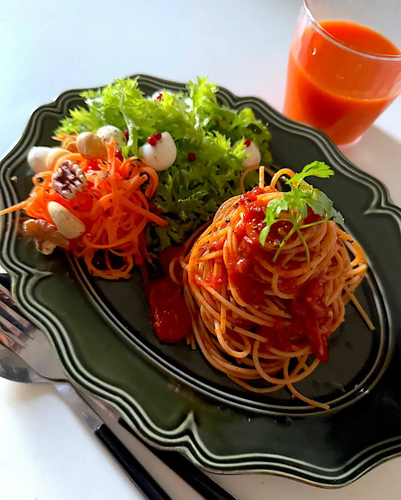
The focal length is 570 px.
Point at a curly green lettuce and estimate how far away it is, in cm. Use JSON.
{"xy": [189, 136], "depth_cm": 38.1}
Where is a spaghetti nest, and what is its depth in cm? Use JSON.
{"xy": [269, 293], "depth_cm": 34.5}
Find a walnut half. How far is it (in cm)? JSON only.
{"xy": [45, 235], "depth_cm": 35.8}
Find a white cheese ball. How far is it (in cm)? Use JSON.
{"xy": [159, 153], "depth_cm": 36.9}
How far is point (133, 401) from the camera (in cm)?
32.1
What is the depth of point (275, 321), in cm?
35.2
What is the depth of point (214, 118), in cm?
40.5
